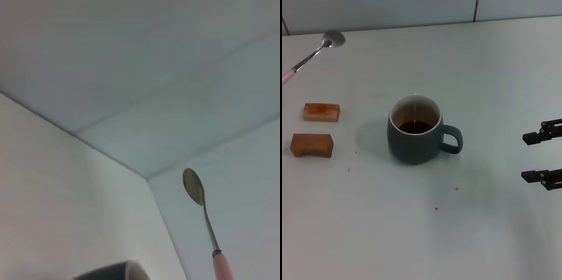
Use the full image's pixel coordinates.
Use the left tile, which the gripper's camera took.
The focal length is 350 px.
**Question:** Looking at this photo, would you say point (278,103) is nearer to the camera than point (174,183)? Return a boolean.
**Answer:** True

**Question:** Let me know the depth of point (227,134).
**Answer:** 0.856 meters.

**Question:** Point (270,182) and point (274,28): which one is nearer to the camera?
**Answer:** Point (274,28).

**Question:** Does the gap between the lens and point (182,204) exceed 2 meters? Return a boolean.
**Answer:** False

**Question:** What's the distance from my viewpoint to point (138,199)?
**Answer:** 0.809 meters.

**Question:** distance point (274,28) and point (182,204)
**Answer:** 0.506 meters.

